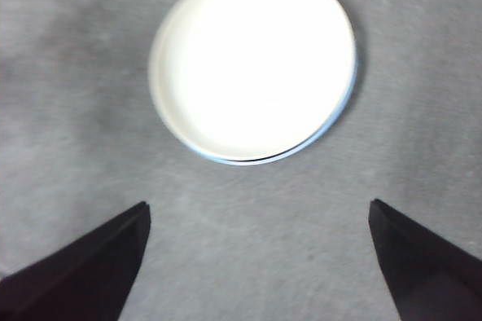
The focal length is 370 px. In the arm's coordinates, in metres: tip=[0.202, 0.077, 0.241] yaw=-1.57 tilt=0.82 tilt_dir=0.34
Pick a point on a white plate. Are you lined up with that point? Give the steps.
White plate: pixel (253, 59)
Spot straight below the gripper: (342, 251)
Error right in the picture ~ -0.077 m
Error up in the picture ~ 0.192 m
Picture right, in the arm's axes = (cos(yaw), sin(yaw)) = (cos(-1.57), sin(-1.57)) = (0.001, -1.000)
Picture up, in the arm's axes = (-sin(yaw), cos(yaw)) = (1.000, 0.001)
Move = error right * picture right + error up * picture up = -0.077 * (0.001, -1.000) + 0.192 * (1.000, 0.001) = (0.192, 0.077) m
New position = tip + move = (0.202, 0.077) + (0.192, 0.077) = (0.394, 0.154) m
Length of the move = sqrt(0.192**2 + 0.077**2) = 0.207 m
Lined up (within 0.02 m)? 0.207 >= 0.02, so no
